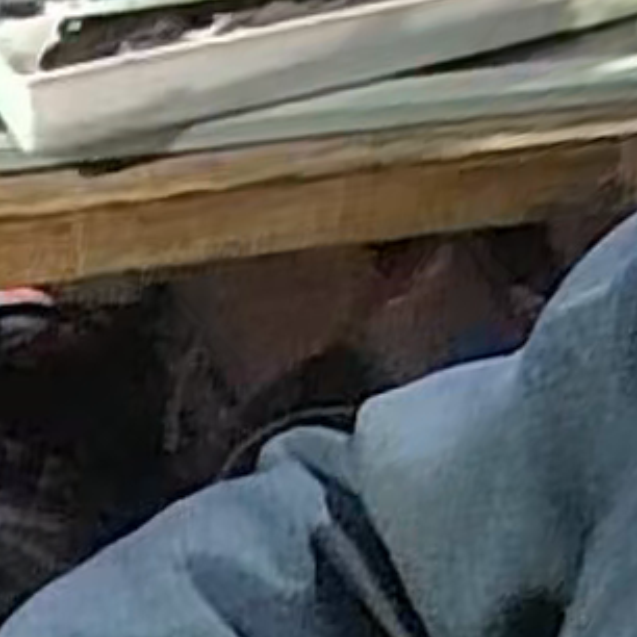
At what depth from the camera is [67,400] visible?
2.832 ft

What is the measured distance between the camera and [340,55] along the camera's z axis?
1.796ft

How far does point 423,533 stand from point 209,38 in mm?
201

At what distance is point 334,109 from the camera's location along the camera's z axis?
55.2 centimetres

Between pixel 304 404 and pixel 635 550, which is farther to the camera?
pixel 304 404

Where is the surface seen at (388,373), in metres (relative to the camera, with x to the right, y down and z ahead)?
(0.037, 0.030, 0.877)

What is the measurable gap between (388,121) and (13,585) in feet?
1.249

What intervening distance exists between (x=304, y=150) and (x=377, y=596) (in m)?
0.177

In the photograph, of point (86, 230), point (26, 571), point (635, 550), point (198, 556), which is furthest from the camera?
point (26, 571)

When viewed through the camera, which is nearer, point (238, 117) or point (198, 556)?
point (198, 556)

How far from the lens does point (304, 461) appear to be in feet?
1.509

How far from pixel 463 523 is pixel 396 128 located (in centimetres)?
19.2

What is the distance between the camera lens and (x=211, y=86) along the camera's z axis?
536 mm

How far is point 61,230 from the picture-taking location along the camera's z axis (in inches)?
20.97

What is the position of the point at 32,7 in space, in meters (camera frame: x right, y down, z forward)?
(-0.096, -0.105, 0.553)

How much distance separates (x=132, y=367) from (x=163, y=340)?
2.3 centimetres

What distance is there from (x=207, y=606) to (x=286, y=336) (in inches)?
17.73

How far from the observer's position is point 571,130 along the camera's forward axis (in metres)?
0.555

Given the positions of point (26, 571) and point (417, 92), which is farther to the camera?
point (26, 571)

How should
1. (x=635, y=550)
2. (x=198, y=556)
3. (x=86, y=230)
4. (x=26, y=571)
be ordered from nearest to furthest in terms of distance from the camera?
(x=635, y=550) < (x=198, y=556) < (x=86, y=230) < (x=26, y=571)

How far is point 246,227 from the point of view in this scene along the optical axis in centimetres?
54.5

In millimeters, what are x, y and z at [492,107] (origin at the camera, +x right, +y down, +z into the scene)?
(58, -70, 560)

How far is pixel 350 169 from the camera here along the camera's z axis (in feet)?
1.781
